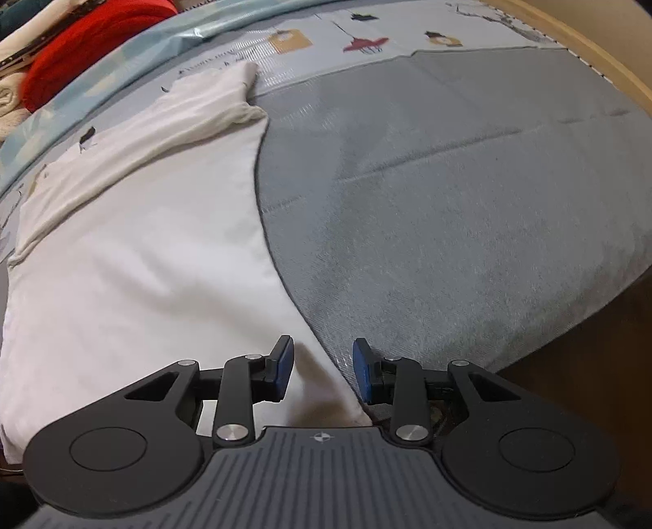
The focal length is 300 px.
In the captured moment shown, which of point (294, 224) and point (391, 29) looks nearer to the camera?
point (294, 224)

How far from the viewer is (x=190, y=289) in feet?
0.729

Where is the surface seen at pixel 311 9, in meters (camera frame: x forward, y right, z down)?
(0.516, -0.023, -0.614)

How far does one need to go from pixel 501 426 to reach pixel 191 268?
0.761 ft

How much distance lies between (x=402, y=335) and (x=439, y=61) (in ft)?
1.237

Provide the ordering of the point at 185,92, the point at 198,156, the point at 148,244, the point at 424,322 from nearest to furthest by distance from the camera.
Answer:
the point at 424,322
the point at 148,244
the point at 198,156
the point at 185,92

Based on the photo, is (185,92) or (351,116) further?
(185,92)

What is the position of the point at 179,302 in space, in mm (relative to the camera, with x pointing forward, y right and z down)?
(220, -111, 24)

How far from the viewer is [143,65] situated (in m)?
0.520

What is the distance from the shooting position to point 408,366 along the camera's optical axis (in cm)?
9.2

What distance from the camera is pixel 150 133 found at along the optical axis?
32.7 cm

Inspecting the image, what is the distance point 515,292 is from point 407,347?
0.284 feet

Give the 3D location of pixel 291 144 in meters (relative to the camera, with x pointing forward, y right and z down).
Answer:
(0.281, -0.029, -0.126)

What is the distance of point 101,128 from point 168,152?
31.2 centimetres

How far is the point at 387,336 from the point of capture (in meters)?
0.185

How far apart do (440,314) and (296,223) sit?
0.415 feet

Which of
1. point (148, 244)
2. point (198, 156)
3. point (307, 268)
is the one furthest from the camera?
point (198, 156)

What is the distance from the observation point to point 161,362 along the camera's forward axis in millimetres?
201

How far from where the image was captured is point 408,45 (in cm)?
35.8

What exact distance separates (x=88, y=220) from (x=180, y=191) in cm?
15.3

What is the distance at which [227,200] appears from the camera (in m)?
0.259

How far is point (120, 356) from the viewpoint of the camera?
8.21 inches

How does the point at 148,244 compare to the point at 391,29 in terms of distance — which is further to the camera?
the point at 391,29
